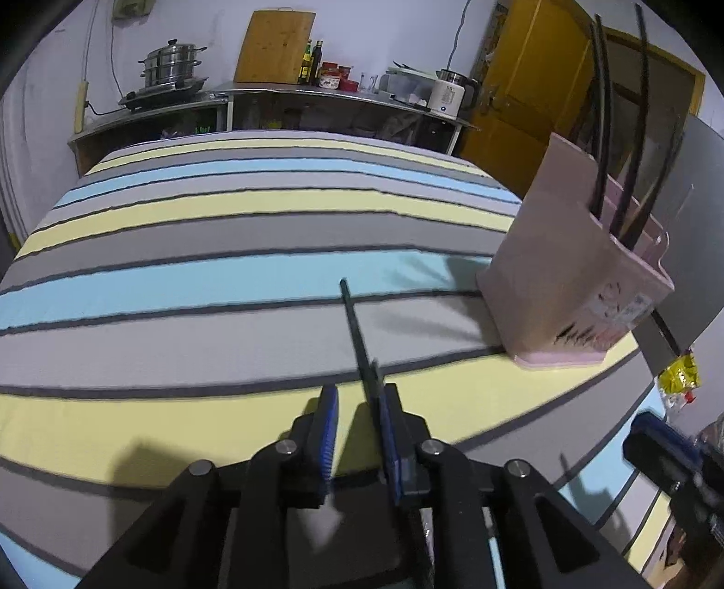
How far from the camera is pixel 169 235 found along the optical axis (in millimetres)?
188

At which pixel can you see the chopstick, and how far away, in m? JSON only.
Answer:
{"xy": [355, 322], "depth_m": 0.167}

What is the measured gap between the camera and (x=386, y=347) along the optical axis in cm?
15.9

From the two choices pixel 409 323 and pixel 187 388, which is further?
pixel 409 323

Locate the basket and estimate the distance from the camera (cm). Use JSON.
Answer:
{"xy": [546, 255], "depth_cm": 15.1}

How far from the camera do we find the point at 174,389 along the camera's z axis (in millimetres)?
113

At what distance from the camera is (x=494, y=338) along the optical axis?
183 millimetres

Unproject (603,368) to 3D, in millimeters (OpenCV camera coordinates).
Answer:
(232, 64, 192)

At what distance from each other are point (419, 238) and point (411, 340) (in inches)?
4.55

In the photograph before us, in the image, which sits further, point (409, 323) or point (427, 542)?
point (409, 323)

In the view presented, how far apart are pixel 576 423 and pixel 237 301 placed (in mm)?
245

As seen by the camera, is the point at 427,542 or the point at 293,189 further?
the point at 293,189

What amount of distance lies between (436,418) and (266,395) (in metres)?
0.087

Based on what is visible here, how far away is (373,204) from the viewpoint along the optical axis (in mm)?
276

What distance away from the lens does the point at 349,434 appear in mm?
120

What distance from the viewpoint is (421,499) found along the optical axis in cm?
6.1

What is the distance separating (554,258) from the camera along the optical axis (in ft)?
0.472

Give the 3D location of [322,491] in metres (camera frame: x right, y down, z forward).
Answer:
(-0.011, 0.053, 0.063)

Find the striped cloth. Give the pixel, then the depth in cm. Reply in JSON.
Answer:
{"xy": [204, 273], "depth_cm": 16.8}

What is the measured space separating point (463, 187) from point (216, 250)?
36.8 cm
